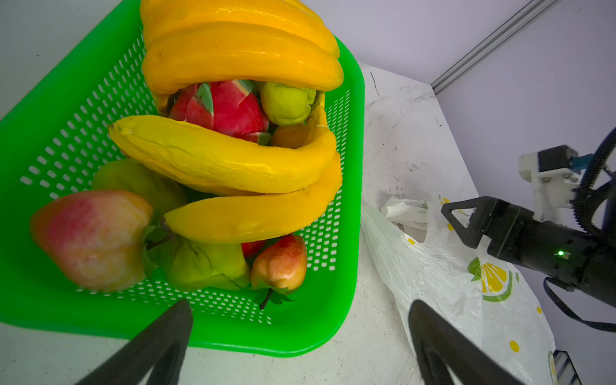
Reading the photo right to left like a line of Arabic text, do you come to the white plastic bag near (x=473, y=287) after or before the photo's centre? before
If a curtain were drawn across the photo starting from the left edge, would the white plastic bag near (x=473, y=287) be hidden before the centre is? no
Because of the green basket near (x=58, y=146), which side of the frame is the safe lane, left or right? right
